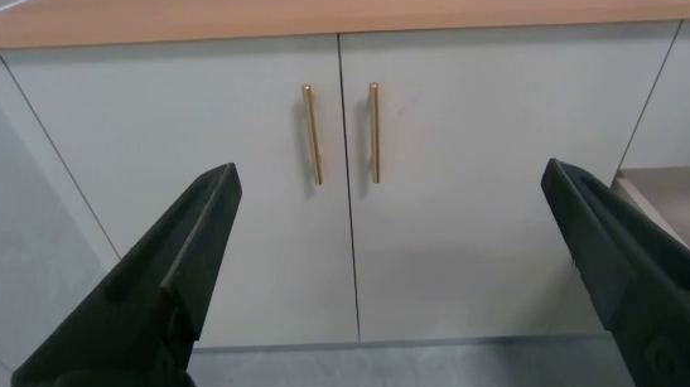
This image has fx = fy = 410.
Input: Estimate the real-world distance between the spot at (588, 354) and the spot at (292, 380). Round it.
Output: roughly 0.68 m
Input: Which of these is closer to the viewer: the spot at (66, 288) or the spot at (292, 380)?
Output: the spot at (66, 288)
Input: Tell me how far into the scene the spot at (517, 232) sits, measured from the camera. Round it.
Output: roughly 0.67 m
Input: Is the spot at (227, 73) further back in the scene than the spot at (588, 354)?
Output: no
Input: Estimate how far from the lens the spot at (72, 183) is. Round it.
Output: roughly 0.61 m
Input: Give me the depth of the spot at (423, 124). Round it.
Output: roughly 0.54 m
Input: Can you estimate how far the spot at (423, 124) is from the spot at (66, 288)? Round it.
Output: roughly 0.58 m
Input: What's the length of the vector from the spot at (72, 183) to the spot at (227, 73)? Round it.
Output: roughly 0.31 m
